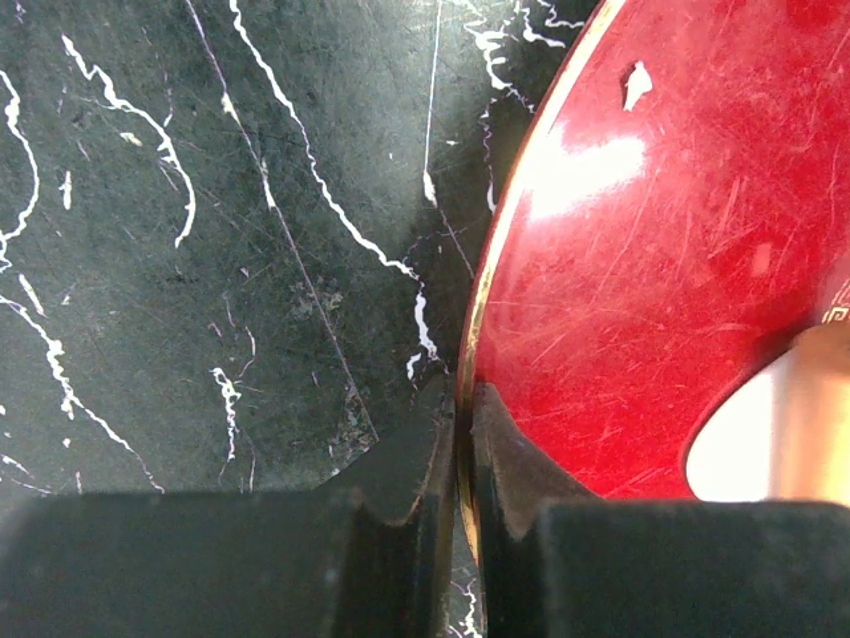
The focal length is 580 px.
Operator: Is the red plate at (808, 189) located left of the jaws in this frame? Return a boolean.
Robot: False
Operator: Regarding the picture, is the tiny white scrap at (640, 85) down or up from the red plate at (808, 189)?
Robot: up
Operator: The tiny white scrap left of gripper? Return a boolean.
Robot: False
